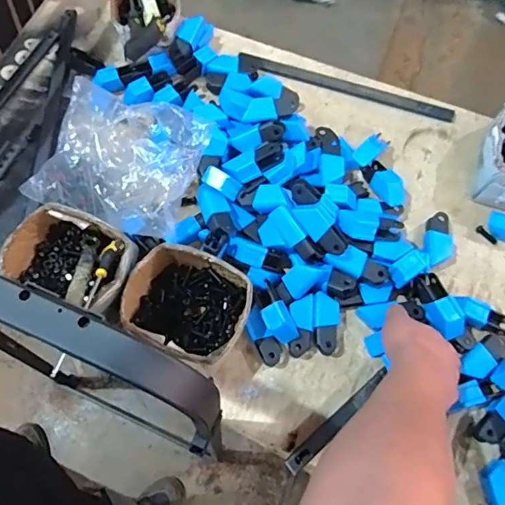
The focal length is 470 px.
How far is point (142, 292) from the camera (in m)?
0.601
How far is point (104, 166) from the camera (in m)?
0.653
